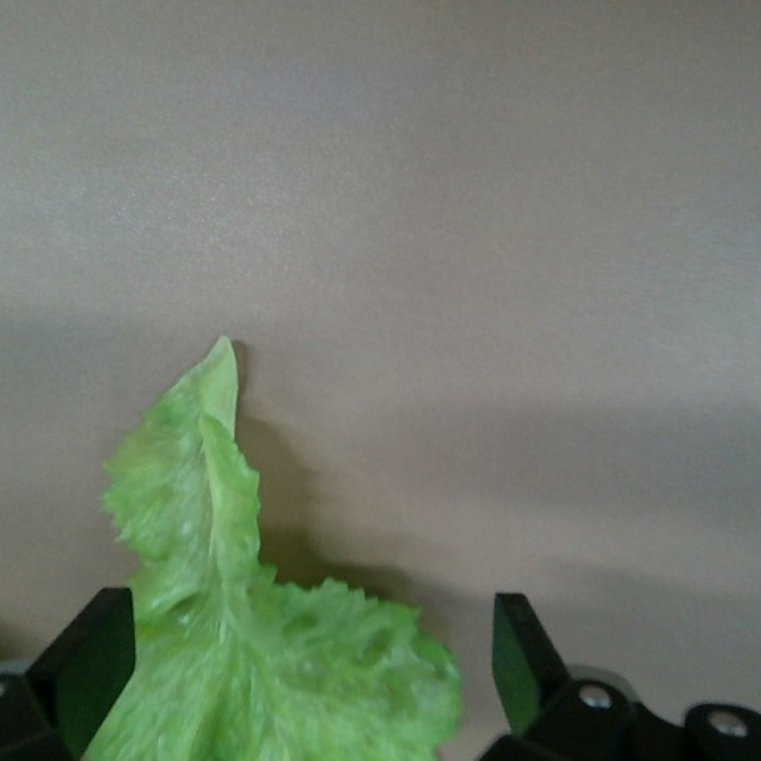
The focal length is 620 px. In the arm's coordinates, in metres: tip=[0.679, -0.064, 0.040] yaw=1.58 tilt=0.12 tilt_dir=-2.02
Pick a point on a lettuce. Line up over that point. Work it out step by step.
Lettuce: at (265, 669)
Where the gripper would land: (324, 592)
Error right in the picture ≈ -0.023 m
Error up in the picture ≈ -0.036 m
Picture right, in the arm's axes = (cos(yaw), sin(yaw)) = (cos(1.58), sin(1.58)) = (-0.009, 1.000)
Picture up, in the arm's axes = (-sin(yaw), cos(yaw)) = (-1.000, -0.009)
Move = error right × picture right + error up × picture up = -0.023 × (-0.009, 1.000) + (-0.036) × (-1.000, -0.009) = (0.036, -0.023) m
Target = tip + move = (0.679, -0.064) + (0.036, -0.023) = (0.715, -0.087) m
Distance to move = √(0.036² + (-0.023)²) = 0.043 m
Lined up already (within 0.02 m)? 0.043 ≥ 0.02, so no
